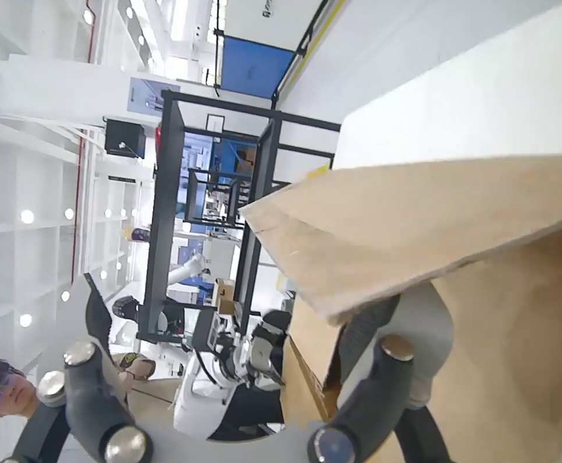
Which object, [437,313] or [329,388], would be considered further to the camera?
[329,388]

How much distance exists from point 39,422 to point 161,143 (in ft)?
2.806

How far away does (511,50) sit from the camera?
32.5 cm

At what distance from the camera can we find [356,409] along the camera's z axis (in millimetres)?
64

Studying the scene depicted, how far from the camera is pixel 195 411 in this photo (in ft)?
1.821

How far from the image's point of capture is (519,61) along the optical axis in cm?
31.3

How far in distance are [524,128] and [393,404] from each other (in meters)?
0.357

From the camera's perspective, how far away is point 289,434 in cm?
6.1

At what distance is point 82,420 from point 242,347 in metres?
0.463

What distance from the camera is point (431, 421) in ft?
0.267

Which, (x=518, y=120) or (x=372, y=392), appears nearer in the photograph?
(x=372, y=392)

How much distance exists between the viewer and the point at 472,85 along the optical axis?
378 mm

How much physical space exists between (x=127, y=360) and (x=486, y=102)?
3.835ft

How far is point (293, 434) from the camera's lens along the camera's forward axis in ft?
0.199

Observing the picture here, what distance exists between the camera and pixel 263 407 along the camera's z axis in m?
0.983

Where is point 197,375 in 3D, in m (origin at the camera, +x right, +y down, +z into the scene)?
(-0.175, 0.306, 0.552)

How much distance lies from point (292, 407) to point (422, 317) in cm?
31.8

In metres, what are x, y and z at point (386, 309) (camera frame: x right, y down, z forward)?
(0.032, 0.025, 0.089)

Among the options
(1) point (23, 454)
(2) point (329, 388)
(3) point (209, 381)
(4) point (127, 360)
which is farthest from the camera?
(4) point (127, 360)

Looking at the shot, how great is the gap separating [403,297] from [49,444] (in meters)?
0.106

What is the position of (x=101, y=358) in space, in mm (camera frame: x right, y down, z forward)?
(-50, 36, 69)

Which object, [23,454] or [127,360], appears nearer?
[23,454]

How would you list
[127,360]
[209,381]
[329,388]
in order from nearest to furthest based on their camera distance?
[329,388]
[209,381]
[127,360]
